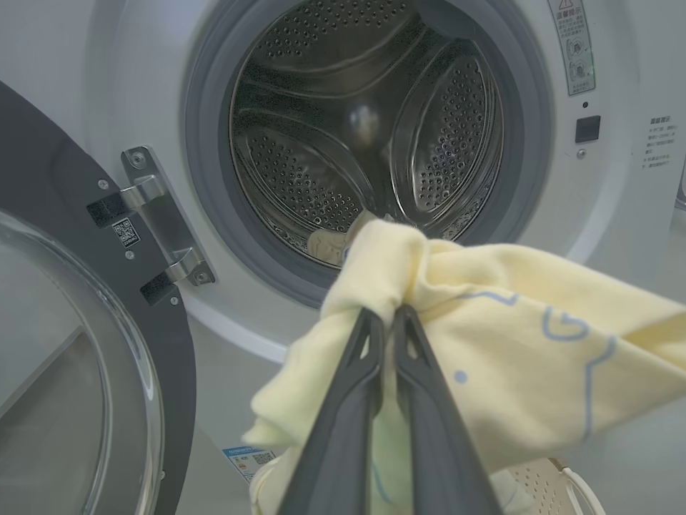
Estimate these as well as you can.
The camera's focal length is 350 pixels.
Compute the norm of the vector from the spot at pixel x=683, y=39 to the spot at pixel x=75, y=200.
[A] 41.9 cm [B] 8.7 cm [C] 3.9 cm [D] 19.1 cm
A
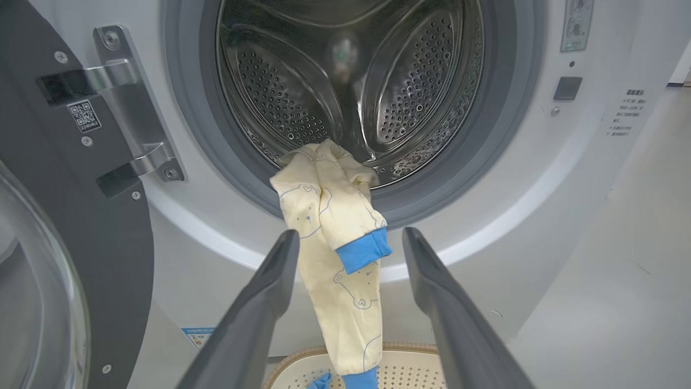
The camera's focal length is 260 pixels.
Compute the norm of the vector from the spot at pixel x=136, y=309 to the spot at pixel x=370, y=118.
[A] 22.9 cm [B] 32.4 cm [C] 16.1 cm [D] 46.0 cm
D
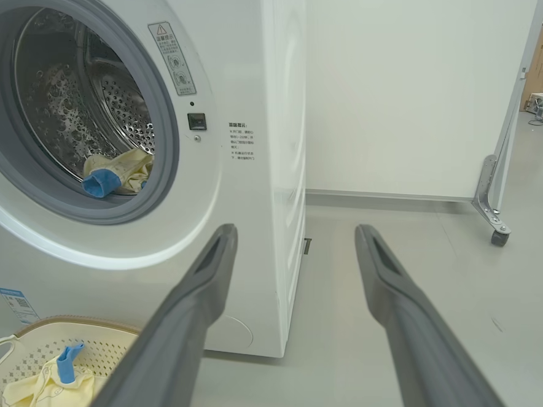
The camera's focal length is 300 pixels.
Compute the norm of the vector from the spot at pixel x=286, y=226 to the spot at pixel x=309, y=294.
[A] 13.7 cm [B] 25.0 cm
B
